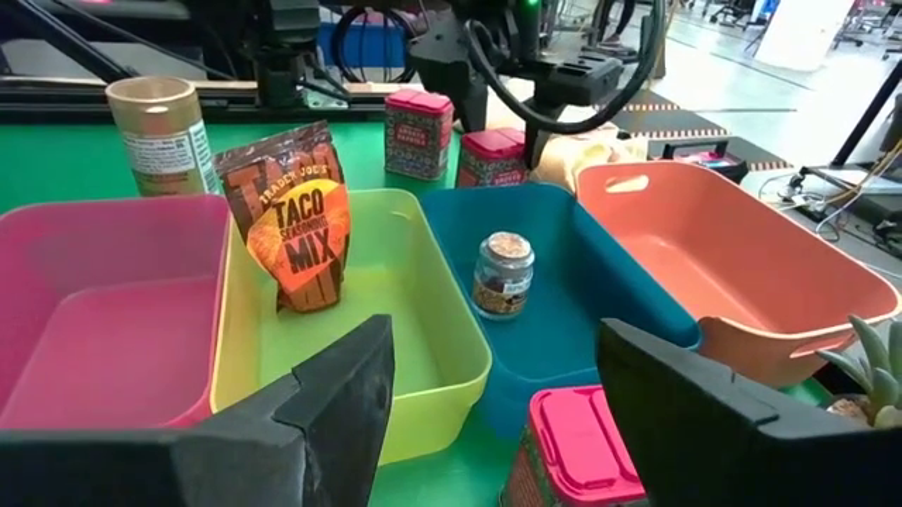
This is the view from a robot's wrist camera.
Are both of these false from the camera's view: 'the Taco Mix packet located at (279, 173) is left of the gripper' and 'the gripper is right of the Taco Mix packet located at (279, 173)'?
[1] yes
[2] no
2
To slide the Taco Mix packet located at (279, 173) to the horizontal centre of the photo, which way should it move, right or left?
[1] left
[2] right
2
